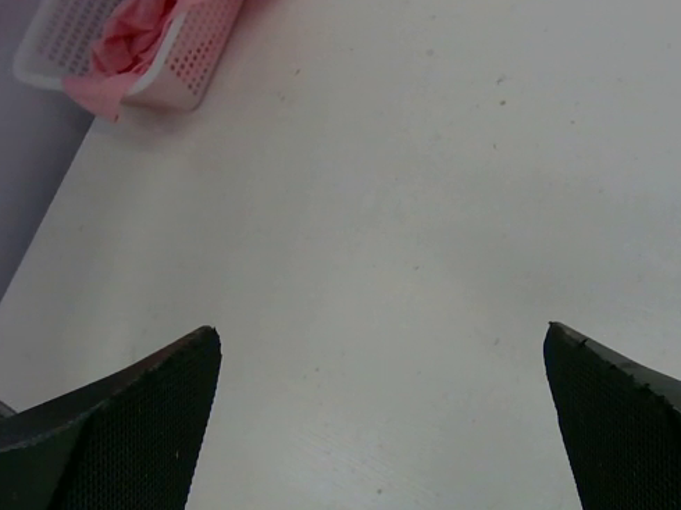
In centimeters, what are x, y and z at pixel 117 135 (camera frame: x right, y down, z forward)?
(-30.0, -16.1, 76.3)

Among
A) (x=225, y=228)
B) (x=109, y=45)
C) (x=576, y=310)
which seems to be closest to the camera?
(x=576, y=310)

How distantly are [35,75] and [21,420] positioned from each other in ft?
2.472

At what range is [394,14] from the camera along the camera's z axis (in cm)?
61.7

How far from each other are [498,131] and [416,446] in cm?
29.9

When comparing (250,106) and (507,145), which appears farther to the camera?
(250,106)

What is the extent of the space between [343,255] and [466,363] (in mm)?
164

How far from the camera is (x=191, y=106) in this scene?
699 mm

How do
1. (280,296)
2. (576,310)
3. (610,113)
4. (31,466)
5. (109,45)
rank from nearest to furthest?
(31,466), (576,310), (610,113), (280,296), (109,45)

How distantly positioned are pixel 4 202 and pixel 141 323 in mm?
300

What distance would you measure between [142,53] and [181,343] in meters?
0.740

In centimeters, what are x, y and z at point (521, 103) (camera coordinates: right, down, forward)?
(17.4, -14.5, 51.1)

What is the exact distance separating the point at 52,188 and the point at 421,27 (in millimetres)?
569

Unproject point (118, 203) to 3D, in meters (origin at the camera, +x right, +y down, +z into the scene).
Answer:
(-0.280, -0.065, 0.718)

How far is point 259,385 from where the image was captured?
21.43 inches

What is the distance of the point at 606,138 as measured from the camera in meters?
0.464

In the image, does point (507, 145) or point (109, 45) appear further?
point (109, 45)

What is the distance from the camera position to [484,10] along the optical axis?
22.20 inches

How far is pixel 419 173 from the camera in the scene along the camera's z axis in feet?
1.766

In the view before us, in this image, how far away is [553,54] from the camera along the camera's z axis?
0.512m

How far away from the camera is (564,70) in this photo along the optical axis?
0.502 meters

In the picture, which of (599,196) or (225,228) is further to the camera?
(225,228)

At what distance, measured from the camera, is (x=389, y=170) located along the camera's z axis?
0.554 metres
